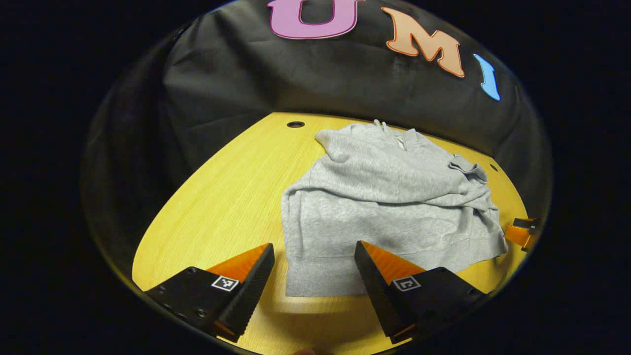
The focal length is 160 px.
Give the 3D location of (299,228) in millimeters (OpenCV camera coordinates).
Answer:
(-19, 65, 177)

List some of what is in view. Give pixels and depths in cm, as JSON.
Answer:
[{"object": "yellow wooden table", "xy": [232, 197], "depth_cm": 21.8}, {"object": "grey sweatshirt", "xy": [384, 207], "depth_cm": 20.1}]

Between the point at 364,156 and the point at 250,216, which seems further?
the point at 364,156

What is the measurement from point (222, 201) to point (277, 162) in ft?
0.430

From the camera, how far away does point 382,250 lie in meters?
0.116

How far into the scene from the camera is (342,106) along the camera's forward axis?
0.479 meters

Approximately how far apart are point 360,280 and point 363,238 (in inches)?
2.22

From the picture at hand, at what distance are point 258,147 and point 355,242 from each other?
302 millimetres

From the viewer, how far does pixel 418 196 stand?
19.6 centimetres

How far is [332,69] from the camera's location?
1.203 feet

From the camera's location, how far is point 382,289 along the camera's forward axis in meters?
0.066

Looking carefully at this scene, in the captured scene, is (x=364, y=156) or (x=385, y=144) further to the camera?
(x=385, y=144)

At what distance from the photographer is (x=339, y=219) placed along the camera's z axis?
0.185 meters

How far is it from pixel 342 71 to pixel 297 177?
0.402 m

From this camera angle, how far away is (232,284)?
61 mm

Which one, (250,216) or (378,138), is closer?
(250,216)

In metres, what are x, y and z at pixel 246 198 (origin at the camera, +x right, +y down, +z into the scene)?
(-0.103, 0.031, 0.219)

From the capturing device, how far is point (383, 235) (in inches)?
6.39
